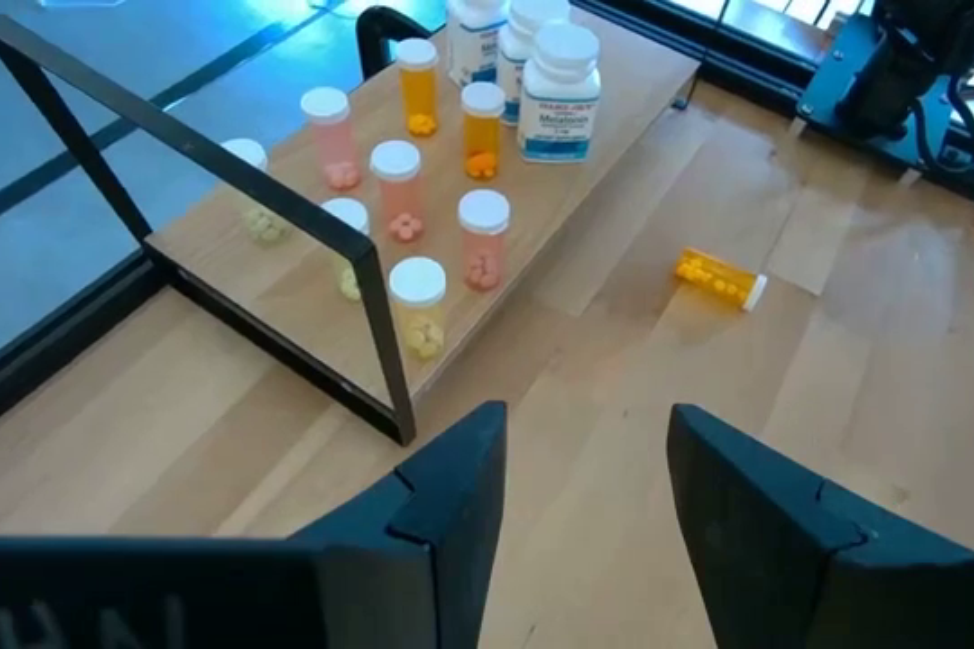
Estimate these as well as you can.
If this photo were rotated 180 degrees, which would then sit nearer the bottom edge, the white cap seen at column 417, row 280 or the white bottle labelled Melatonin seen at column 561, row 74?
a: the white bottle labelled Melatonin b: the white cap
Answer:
a
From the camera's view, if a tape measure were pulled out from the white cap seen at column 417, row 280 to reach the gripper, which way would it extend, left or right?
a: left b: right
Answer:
b
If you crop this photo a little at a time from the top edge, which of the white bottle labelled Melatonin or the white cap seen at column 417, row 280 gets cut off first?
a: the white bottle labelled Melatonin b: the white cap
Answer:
a
